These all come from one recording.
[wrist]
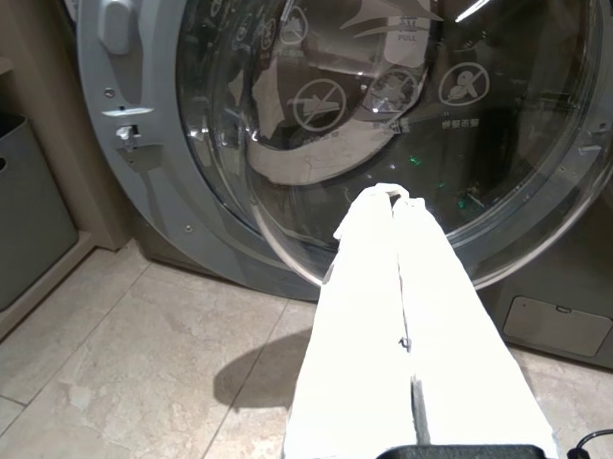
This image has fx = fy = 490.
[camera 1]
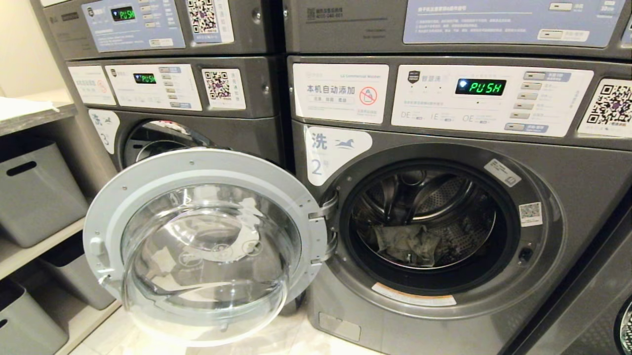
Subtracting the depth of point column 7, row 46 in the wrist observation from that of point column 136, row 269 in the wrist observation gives 25.9 cm.
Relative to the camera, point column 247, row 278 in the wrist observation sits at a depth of 56.9 cm.
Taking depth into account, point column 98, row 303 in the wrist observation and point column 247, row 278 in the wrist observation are 60.2 cm apart.
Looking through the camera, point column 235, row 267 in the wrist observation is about 55.6 cm away.
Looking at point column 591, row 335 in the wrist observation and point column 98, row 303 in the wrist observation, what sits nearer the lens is point column 591, row 335 in the wrist observation.
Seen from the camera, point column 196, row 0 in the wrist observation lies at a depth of 37.2 cm.
